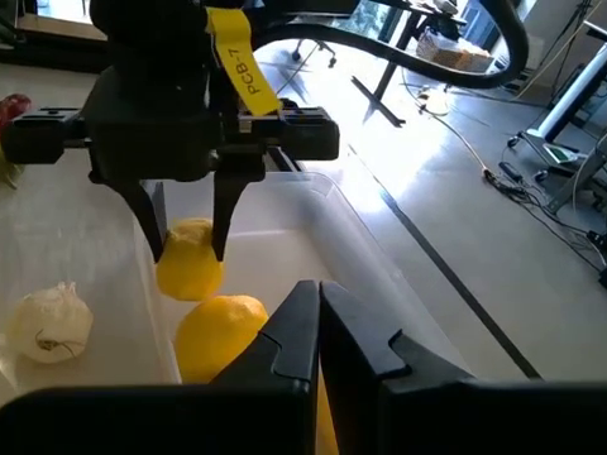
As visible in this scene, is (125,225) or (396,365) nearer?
(396,365)

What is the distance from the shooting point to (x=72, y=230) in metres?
0.334

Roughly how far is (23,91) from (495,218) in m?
2.575

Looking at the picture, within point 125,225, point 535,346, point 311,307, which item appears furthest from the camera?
point 535,346

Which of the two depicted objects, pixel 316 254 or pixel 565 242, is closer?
pixel 316 254

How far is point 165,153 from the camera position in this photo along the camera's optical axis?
0.175 m

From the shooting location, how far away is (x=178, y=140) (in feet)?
0.562

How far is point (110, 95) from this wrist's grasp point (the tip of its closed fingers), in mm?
140

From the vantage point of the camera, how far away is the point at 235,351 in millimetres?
250

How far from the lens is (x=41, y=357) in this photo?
0.241m

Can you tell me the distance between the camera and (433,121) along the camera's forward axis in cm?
352.6

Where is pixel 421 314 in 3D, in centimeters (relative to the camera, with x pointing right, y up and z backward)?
(9.1, -6.7, -32.0)

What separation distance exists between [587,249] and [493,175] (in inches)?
29.88

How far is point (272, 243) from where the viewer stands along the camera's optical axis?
1.312 feet

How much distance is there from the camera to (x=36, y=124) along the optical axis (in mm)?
218

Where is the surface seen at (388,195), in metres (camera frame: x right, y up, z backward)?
(0.481, 0.183, -2.354)

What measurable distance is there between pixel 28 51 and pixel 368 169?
2160 millimetres

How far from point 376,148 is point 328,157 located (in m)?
2.629

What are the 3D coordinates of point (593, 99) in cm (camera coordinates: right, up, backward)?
(267.3, 118.5, -387.4)

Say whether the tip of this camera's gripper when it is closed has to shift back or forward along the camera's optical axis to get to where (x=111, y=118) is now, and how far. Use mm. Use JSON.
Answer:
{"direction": "forward", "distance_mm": 57}

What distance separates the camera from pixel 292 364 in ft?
0.206

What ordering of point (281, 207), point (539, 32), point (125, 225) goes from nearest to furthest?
point (125, 225), point (281, 207), point (539, 32)

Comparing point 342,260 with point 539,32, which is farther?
point 539,32

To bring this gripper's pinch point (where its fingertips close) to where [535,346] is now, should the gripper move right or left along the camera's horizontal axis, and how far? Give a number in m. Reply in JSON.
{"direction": "right", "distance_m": 0.977}

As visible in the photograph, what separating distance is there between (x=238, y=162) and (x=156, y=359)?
0.150m

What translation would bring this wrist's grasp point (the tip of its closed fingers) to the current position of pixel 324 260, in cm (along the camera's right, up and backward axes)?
(1.5, -1.4, -29.7)

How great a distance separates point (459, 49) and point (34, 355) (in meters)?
5.191
